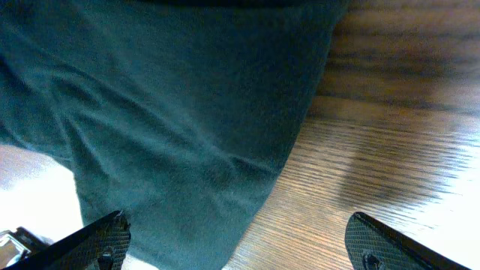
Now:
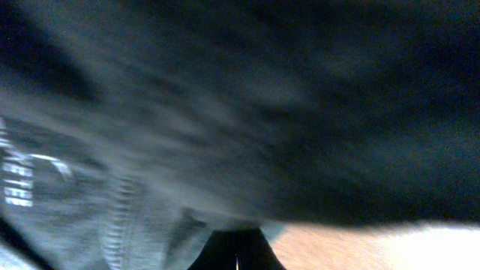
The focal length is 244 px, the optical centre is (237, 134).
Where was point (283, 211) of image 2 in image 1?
out of view
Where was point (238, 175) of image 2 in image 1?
out of view
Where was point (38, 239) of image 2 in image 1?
out of view
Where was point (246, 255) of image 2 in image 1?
on the gripper
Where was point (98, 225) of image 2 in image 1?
out of view
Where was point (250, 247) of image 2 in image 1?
on the gripper
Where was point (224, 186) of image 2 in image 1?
out of view
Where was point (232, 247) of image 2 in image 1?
on the gripper
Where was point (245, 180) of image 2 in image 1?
out of view
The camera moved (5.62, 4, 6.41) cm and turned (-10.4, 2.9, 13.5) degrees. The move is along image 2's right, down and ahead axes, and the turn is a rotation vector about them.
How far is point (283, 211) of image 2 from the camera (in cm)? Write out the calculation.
In image 1: out of view, so can't triangulate
Estimated depth ≈ 10.3 cm
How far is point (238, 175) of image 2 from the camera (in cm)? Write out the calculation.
In image 1: out of view, so can't triangulate
Estimated depth ≈ 10.0 cm
